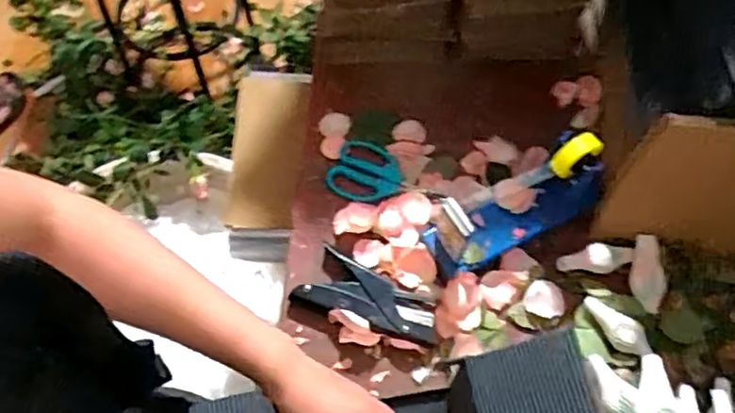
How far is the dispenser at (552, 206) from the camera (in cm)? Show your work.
Opposite edges: (422, 242), (604, 144)
Real size ≈ 21.4 cm
Apparent size = √((604 - 422)² + (242 - 144)²) = 207 px
Focal length ≈ 630 px
Distance = focal length × real size / apparent size = 630 × 21.4 / 207 = 65.1 cm
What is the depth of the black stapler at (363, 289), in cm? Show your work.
Opposite edges: (294, 287), (436, 342)
Real size ≈ 16.4 cm
Apparent size = √((436 - 294)² + (342 - 287)²) = 152 px
Distance = focal length × real size / apparent size = 630 × 16.4 / 152 = 68.0 cm
